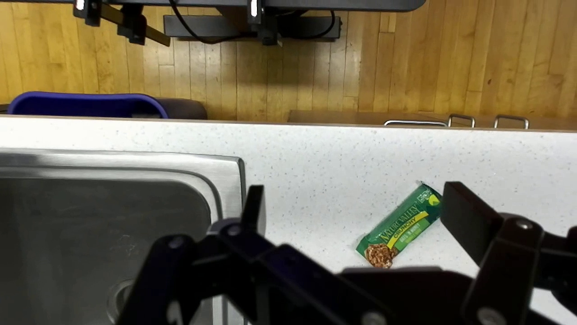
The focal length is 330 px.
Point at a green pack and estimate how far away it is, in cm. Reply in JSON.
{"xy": [407, 221], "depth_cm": 42.1}
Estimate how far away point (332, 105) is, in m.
1.283
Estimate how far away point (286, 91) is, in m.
1.271
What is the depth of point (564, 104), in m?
1.284
